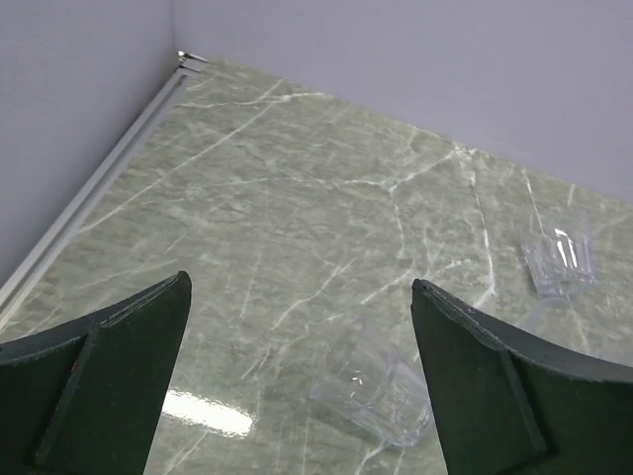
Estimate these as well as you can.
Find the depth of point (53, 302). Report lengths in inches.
14.0 in.

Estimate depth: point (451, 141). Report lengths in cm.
62.4 cm.

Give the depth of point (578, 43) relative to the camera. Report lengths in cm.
47.9 cm.

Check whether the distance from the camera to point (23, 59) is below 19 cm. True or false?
False.

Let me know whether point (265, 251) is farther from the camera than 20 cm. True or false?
True.

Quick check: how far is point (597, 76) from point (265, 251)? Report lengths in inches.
19.3 in.

